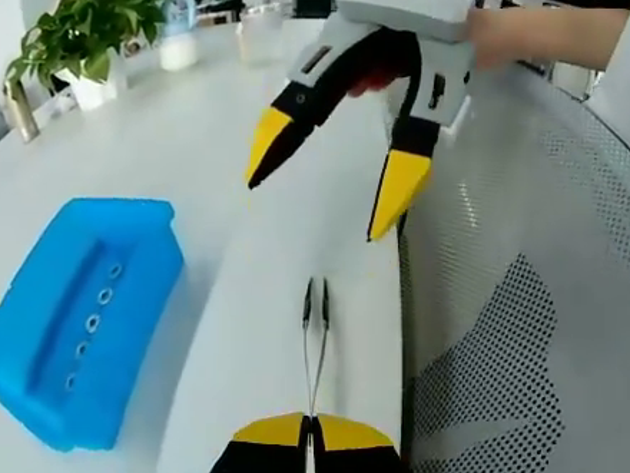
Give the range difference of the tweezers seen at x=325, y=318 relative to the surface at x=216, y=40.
about -68.9 cm
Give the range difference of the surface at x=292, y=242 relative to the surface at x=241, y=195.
about -3.9 cm
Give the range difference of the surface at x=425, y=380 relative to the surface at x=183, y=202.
about -9.0 cm
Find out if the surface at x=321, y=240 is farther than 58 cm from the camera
no
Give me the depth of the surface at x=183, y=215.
about 25.8 cm
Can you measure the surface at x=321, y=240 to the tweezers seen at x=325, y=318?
about 7.0 cm
